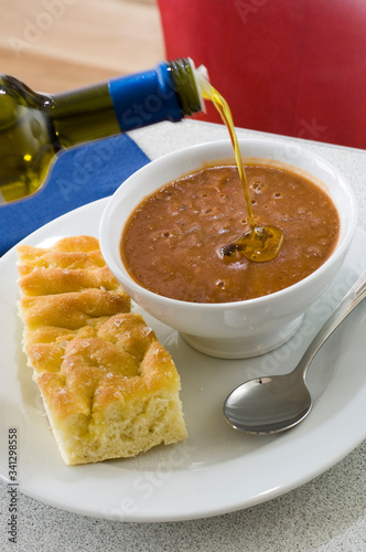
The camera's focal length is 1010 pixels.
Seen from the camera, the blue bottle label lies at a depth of twenty inches.
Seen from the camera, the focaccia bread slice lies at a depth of twenty-one inches.
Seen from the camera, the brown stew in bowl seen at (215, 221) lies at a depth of twenty-three inches.
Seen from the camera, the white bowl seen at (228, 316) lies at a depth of twenty-one inches.
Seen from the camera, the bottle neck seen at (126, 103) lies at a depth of twenty inches.
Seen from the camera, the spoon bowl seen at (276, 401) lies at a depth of twenty-one inches.
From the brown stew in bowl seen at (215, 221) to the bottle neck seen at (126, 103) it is four inches.
